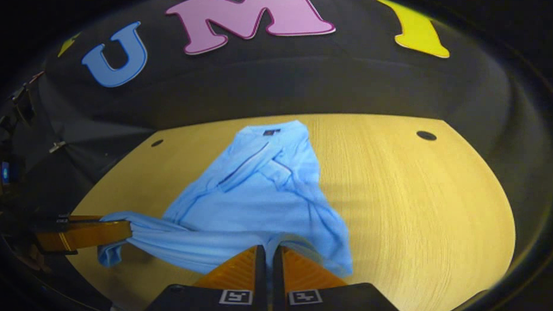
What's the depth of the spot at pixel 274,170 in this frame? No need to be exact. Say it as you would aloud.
Three hundred forty-eight millimetres
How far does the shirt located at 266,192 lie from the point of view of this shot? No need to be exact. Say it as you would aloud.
Three hundred two millimetres
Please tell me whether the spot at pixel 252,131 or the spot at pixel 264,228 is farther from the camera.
The spot at pixel 252,131
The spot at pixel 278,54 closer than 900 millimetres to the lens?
Yep
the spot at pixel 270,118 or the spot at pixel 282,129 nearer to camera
The spot at pixel 282,129
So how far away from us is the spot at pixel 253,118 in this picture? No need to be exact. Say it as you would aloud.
Six hundred thirty-one millimetres
